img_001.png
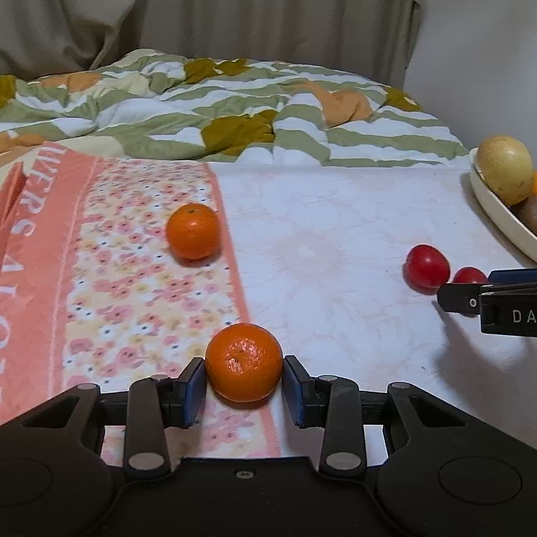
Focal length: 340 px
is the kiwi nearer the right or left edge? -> right
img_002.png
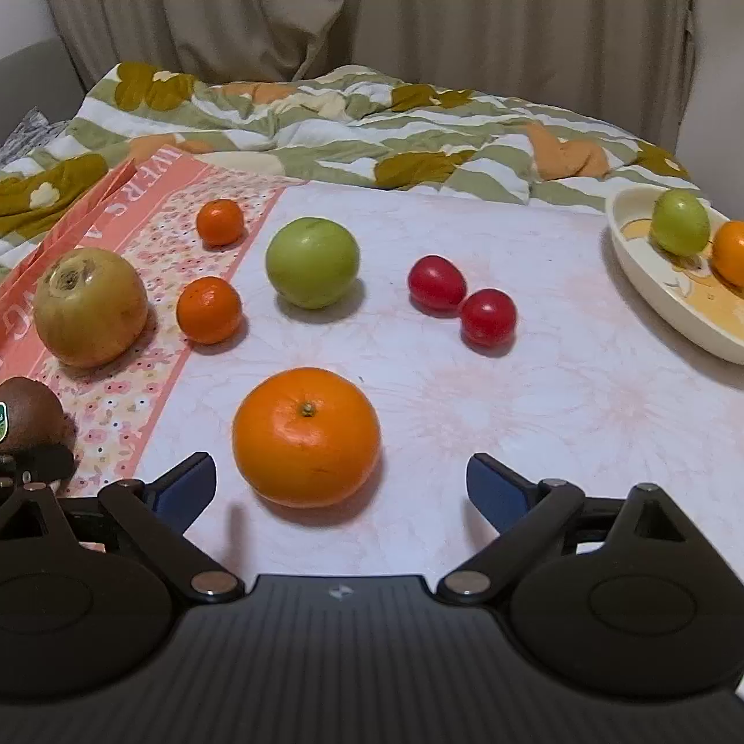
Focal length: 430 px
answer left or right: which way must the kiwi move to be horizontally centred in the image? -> right
